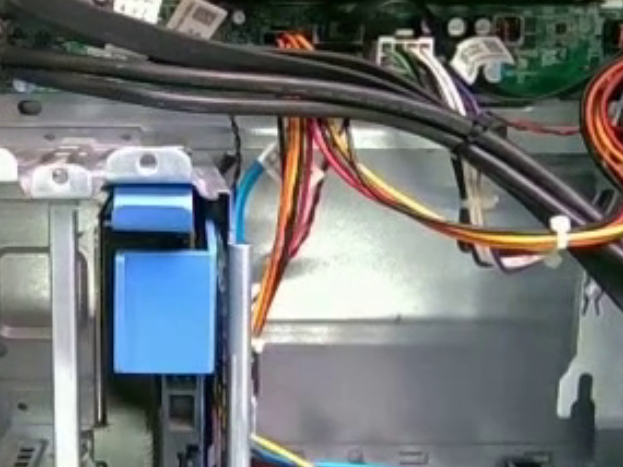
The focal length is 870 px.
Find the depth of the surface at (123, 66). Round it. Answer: 24 centimeters.
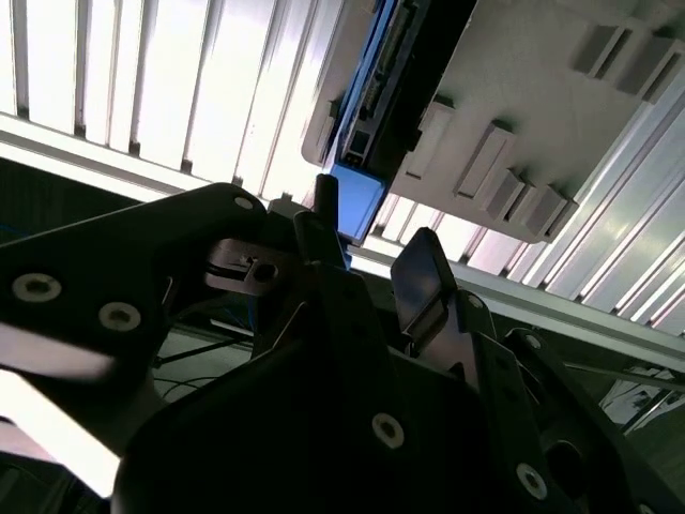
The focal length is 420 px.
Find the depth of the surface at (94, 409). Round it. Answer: 6 centimeters.
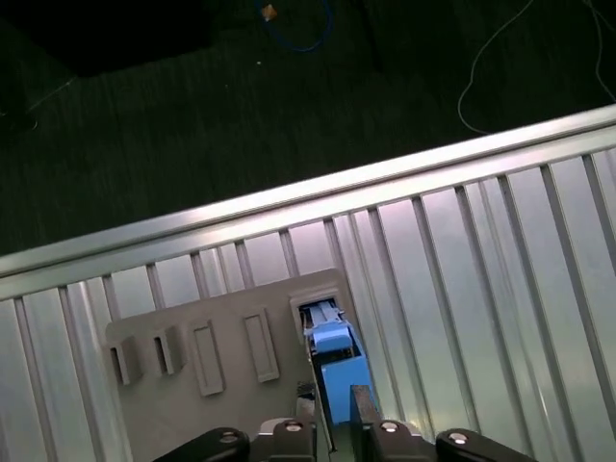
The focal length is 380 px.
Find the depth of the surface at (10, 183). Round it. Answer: 116 centimeters.
